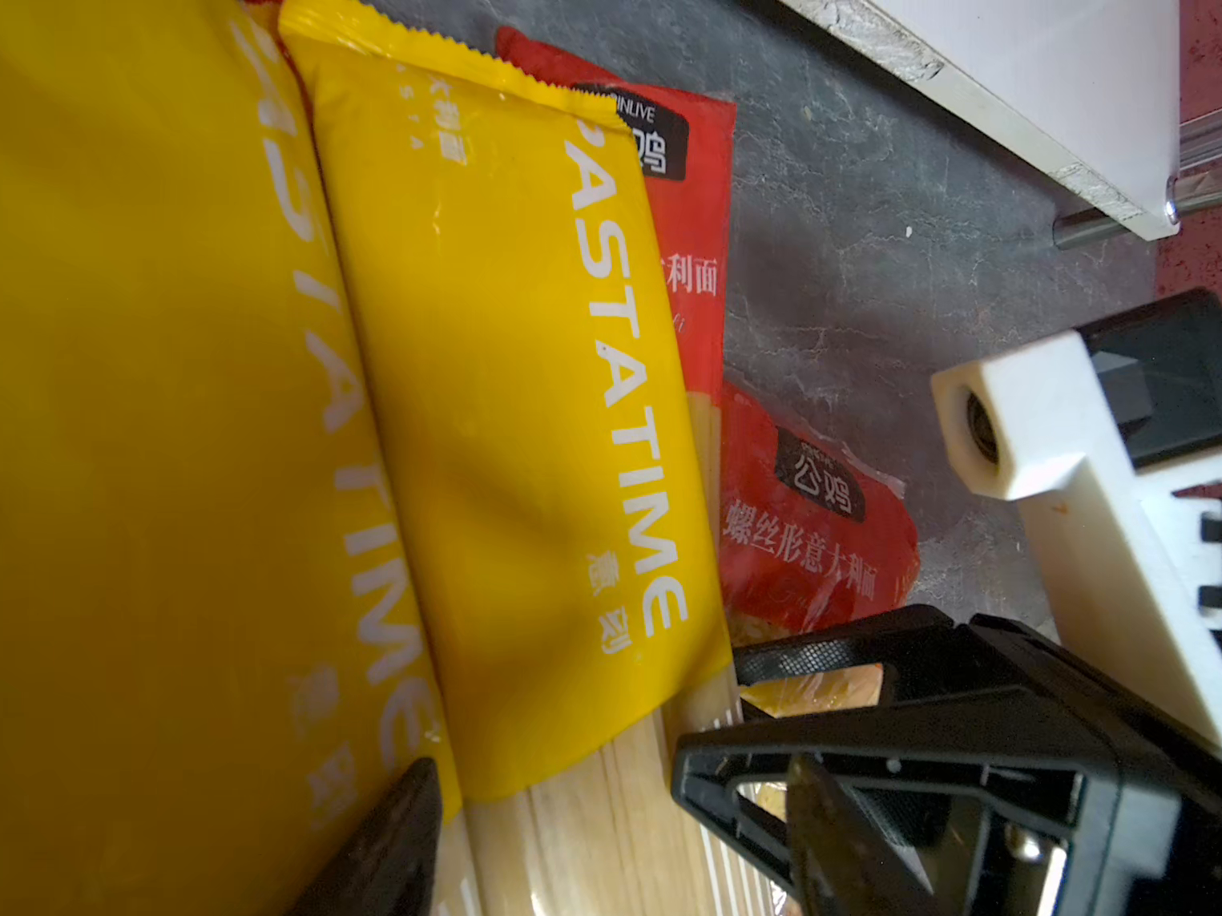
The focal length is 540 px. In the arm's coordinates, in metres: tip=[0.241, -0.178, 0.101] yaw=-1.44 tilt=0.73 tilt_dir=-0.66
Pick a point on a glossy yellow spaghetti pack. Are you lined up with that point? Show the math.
Glossy yellow spaghetti pack: pixel (482, 168)
Spot straight below the gripper: (542, 733)
Gap right in the picture ≈ -0.012 m
Gap up in the picture ≈ 0.116 m
Picture right, in the arm's axes = (cos(yaw), sin(yaw)) = (cos(-1.44), sin(-1.44)) = (0.130, -0.991)
Picture up, in the arm's axes = (-sin(yaw), cos(yaw)) = (0.991, 0.130)
Move = gap right * picture right + gap up * picture up = -0.012 * (0.130, -0.991) + 0.116 * (0.991, 0.130) = (0.113, 0.027) m
Target = tip + move = (0.241, -0.178) + (0.113, 0.027) = (0.354, -0.151) m
Length of the move = sqrt(0.113^2 + 0.027^2) = 0.116 m
Lined up (within 0.02 m)? 0.116 >= 0.02, so no
